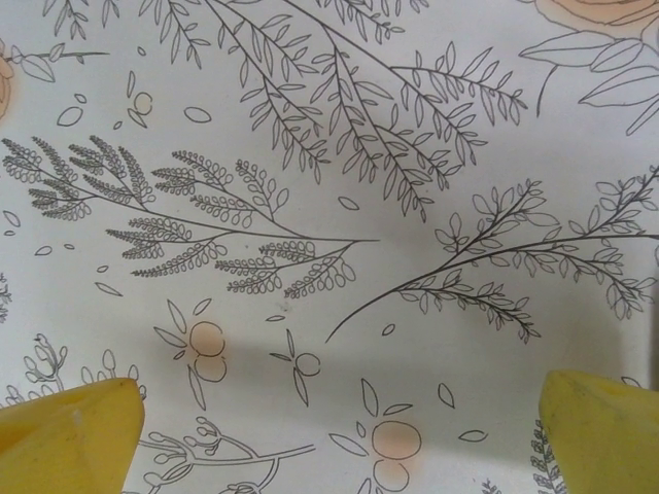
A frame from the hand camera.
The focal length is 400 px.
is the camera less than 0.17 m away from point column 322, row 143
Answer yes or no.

Yes.

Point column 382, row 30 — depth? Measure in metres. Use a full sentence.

The distance between the lens and point column 382, row 30 is 0.098 m.

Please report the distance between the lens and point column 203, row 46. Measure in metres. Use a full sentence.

Along the camera's viewing axis, point column 203, row 46 is 0.106 m out.

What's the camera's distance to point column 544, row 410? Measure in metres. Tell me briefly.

The camera depth at point column 544, row 410 is 0.092 m.

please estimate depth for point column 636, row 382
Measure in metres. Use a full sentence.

Along the camera's viewing axis, point column 636, row 382 is 0.094 m out.

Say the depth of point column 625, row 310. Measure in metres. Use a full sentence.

In this image, the depth of point column 625, row 310 is roughly 0.093 m.

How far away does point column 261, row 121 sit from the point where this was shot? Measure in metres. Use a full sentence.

In camera coordinates, point column 261, row 121 has a depth of 0.105 m.

